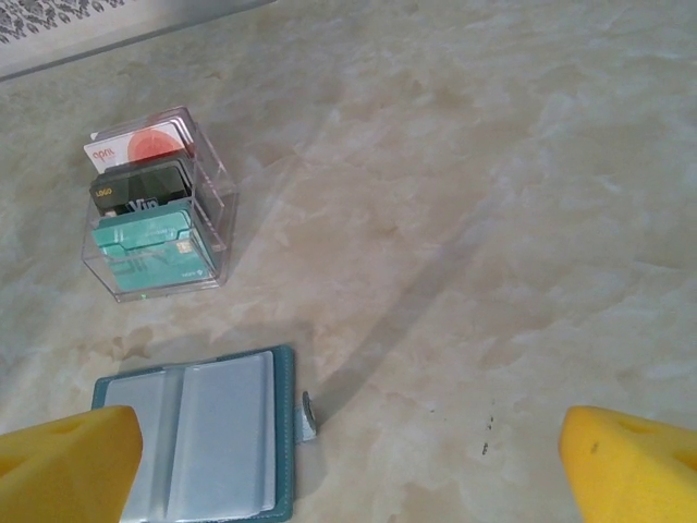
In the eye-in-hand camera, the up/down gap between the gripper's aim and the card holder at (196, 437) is 145 mm down.
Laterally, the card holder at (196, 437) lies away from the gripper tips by 98 mm left.
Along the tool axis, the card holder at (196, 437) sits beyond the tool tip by 130 mm.
